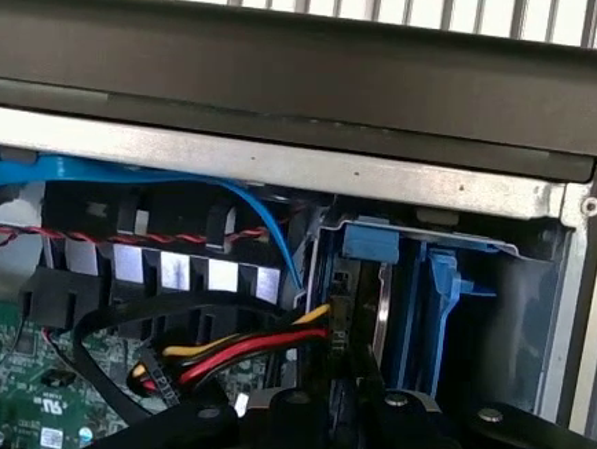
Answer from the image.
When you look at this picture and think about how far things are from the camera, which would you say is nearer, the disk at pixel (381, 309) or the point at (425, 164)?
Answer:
the point at (425, 164)
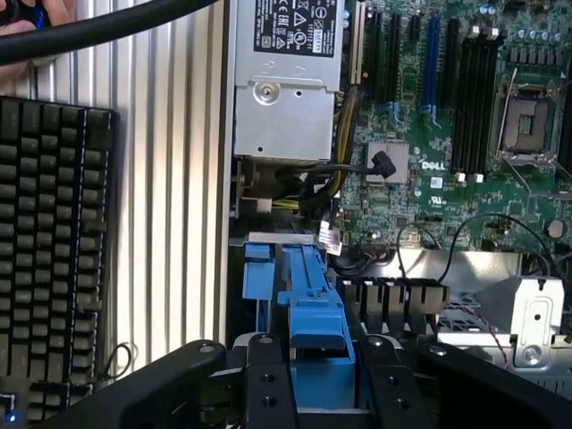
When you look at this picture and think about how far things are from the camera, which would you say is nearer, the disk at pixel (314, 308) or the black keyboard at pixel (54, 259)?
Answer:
the disk
